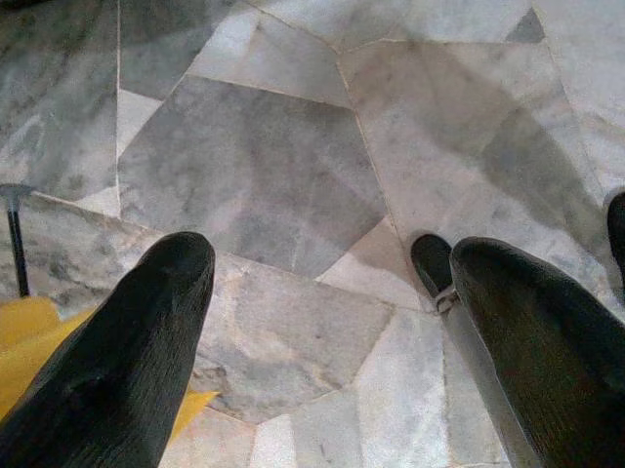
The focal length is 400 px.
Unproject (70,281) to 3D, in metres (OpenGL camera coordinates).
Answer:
(-0.523, -0.099, -0.835)

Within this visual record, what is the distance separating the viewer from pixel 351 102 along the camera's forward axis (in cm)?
67.5

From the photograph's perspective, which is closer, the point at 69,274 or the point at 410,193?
the point at 410,193

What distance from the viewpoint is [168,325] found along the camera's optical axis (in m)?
0.070

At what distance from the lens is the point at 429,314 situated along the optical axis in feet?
2.181

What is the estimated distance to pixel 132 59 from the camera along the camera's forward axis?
0.769 metres

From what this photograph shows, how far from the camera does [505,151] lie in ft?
2.069

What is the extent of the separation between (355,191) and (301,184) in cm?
9.7

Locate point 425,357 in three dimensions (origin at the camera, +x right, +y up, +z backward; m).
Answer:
(0.180, -0.207, -0.670)

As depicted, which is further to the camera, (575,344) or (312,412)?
(312,412)

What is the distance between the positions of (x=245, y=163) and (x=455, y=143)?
363mm

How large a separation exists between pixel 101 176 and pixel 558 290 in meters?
0.882

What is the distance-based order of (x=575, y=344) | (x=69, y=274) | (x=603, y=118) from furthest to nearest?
(x=69, y=274)
(x=603, y=118)
(x=575, y=344)

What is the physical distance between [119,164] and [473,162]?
660 millimetres

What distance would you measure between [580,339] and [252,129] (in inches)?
27.74

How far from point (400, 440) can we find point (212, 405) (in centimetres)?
35.7

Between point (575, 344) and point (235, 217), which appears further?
point (235, 217)

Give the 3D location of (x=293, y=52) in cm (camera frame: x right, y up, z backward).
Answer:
(-4.4, 32.0, -69.4)

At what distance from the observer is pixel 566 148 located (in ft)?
2.015

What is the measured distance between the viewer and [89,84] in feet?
2.614

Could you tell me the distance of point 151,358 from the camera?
0.064m

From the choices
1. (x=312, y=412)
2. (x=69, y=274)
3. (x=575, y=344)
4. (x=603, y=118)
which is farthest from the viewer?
(x=69, y=274)

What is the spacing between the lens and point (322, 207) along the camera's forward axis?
2.273ft
